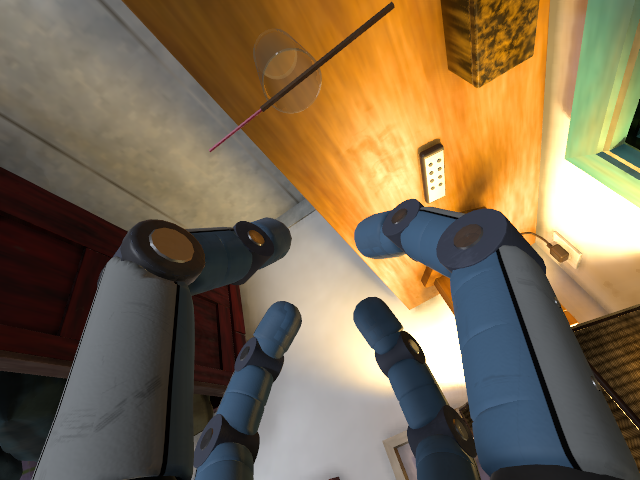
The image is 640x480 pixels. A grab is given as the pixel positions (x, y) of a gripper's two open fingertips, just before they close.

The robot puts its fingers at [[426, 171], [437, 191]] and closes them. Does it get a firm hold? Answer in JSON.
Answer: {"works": false, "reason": "too_narrow"}

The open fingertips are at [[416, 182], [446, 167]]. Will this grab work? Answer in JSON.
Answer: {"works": true}

